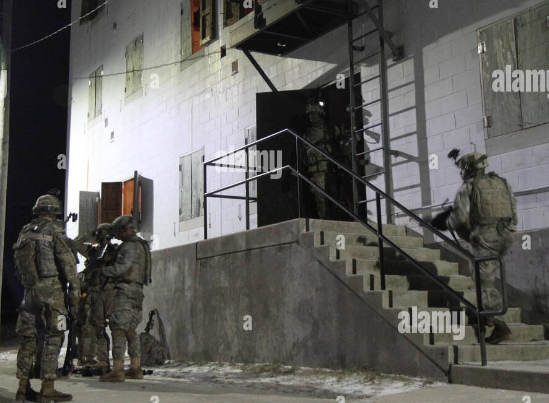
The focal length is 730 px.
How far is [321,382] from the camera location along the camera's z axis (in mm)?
8009

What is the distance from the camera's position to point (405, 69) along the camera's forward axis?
1078 centimetres

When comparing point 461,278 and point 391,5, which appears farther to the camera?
point 391,5

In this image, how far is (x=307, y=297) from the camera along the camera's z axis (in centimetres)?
910

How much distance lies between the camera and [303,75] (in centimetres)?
1286

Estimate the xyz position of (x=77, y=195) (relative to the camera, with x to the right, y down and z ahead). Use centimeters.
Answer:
(-581, -18, 2134)

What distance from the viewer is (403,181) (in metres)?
10.7

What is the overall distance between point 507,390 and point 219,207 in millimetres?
9148

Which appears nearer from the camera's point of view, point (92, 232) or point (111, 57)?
point (92, 232)

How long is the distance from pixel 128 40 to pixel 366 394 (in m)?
14.2

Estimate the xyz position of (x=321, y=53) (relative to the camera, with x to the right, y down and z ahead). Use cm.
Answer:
(81, -253, 1246)

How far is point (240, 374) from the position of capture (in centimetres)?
934

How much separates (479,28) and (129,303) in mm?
5793

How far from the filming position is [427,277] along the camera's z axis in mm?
9088

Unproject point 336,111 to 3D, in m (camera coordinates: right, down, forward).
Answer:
(1.00, -1.48, 11.91)

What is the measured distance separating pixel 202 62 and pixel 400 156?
658cm

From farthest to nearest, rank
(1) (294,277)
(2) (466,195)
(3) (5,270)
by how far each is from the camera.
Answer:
1. (3) (5,270)
2. (1) (294,277)
3. (2) (466,195)

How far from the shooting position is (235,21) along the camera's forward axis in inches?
569

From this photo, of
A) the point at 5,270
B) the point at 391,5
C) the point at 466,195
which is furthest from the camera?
the point at 5,270

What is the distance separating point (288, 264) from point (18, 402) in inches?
152

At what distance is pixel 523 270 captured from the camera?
8.57 meters

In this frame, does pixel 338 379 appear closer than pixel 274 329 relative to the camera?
Yes

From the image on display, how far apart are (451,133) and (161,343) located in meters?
5.68
